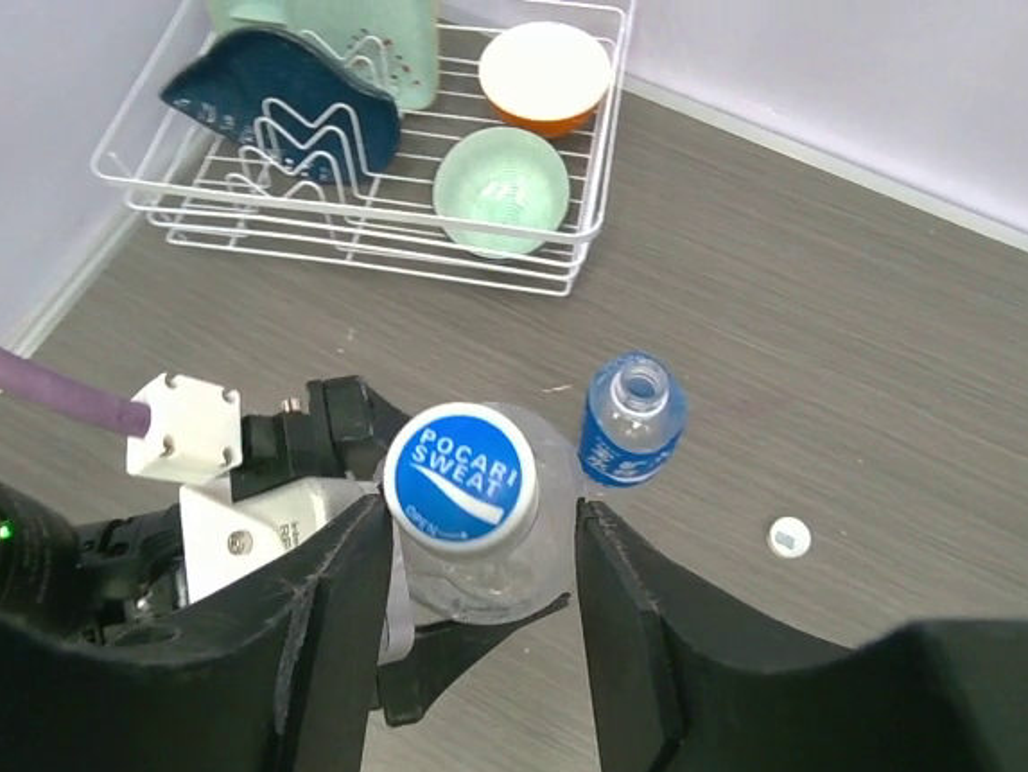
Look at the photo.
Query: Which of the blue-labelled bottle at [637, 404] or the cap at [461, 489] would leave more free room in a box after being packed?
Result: the cap
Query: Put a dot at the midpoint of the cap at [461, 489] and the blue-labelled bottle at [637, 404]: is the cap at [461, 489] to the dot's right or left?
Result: left
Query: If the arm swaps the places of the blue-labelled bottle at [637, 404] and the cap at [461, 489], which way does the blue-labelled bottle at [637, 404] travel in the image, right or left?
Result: left
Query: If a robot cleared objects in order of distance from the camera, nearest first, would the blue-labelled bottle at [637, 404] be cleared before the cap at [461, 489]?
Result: no
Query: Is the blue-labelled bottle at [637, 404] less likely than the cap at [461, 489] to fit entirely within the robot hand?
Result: yes
